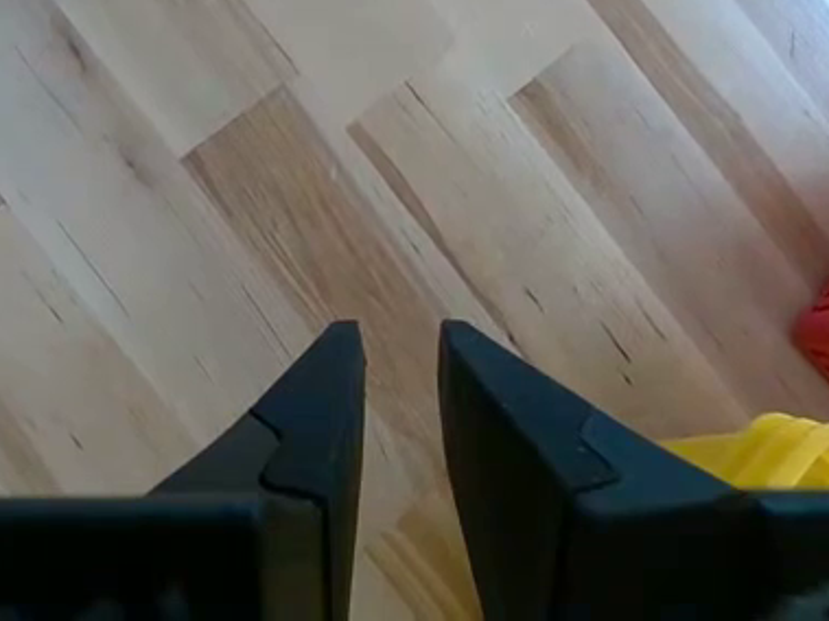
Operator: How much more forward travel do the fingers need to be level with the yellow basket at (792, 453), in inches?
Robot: roughly 0.8 in
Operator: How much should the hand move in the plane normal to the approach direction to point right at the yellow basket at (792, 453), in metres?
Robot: 0.080 m right, 0.036 m down
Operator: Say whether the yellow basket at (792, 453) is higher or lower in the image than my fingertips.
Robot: lower
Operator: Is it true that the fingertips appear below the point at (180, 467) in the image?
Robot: no
